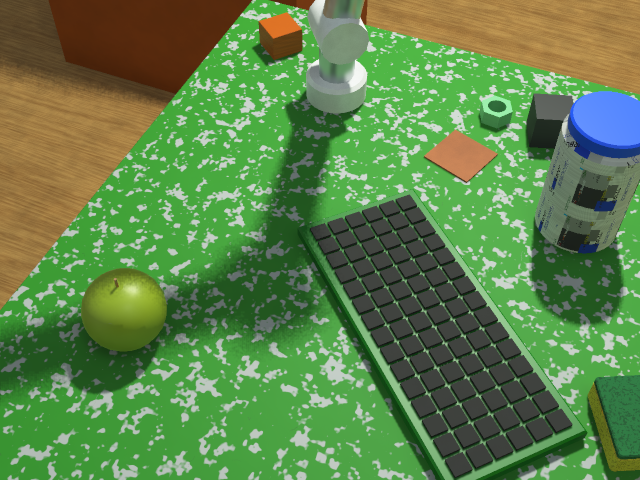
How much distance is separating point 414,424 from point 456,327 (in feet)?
0.340

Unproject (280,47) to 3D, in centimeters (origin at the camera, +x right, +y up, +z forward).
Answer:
(-4.8, 23.2, 100.3)

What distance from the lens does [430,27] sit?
2.238 meters

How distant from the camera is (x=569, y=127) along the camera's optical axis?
73.8 centimetres

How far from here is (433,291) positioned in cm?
76.9

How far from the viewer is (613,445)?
2.177ft

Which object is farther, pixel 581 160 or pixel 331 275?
pixel 331 275

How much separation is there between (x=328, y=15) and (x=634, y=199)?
0.372 metres

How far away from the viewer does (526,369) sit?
2.349 feet

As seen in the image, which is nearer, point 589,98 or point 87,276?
point 589,98

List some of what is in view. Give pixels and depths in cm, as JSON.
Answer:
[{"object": "keyboard", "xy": [438, 341], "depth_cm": 73.4}, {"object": "jar", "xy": [591, 173], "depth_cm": 73.4}]

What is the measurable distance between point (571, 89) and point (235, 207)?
0.427 meters

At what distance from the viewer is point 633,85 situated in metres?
2.088

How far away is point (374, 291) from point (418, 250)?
0.211 feet

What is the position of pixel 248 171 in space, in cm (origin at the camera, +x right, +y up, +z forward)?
(-7.6, 7.3, 89.0)

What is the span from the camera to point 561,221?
31.24 inches

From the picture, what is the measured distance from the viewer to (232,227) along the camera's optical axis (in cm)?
84.0

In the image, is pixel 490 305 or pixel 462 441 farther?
pixel 490 305
